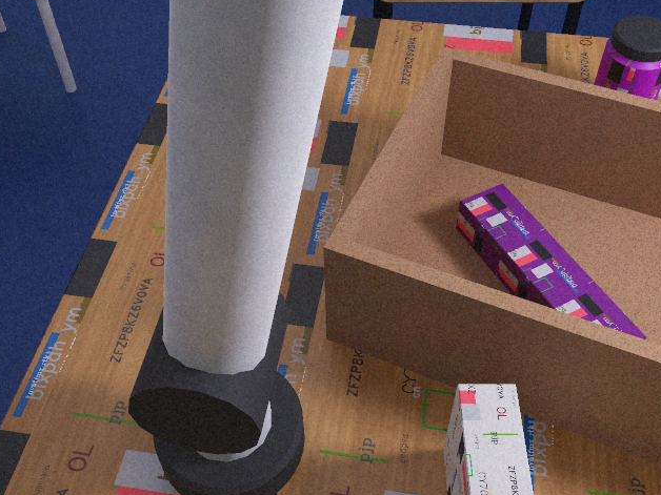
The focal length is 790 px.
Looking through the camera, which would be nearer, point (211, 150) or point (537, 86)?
point (211, 150)

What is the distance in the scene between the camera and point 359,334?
0.629m

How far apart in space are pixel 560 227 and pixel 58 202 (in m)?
1.383

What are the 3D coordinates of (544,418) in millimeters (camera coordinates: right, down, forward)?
(164, 131, 603)

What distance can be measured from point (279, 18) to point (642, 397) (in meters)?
0.395

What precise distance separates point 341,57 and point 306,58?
24.96 inches

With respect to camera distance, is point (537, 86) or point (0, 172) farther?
point (0, 172)

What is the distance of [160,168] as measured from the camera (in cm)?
79.0

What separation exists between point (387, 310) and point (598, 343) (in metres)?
0.152

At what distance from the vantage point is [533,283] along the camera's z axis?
25.18 inches

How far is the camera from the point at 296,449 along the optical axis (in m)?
0.561

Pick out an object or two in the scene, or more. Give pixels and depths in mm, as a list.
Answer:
- jar (637, 57): 733 mm
- box (534, 260): 655 mm

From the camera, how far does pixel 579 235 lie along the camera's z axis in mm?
721

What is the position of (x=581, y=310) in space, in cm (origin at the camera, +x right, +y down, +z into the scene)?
(19.8, 5.0, 62.1)

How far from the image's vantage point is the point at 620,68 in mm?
748

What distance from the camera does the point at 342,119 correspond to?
0.834 m

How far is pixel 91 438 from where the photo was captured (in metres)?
0.602

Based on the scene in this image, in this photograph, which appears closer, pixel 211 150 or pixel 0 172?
pixel 211 150
